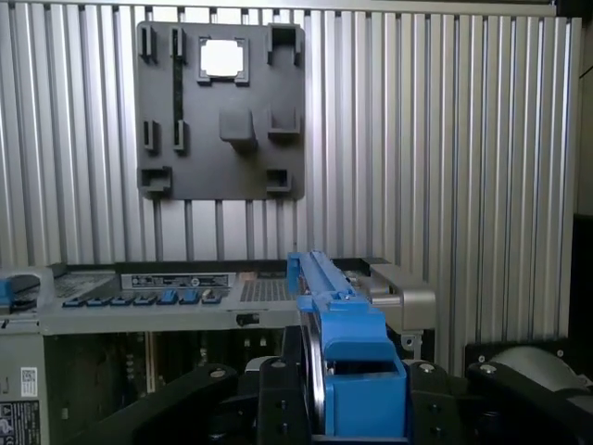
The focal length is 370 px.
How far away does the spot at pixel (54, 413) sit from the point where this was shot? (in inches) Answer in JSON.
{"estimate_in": 12.8}
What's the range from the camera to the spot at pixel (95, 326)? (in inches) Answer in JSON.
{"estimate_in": 12.0}
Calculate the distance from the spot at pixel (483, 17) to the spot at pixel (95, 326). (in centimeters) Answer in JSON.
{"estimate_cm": 59.1}
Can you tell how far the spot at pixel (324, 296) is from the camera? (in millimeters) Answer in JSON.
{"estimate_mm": 144}
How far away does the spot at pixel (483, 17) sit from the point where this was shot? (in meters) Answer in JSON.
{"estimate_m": 0.493}
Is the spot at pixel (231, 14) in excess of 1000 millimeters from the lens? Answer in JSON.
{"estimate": false}
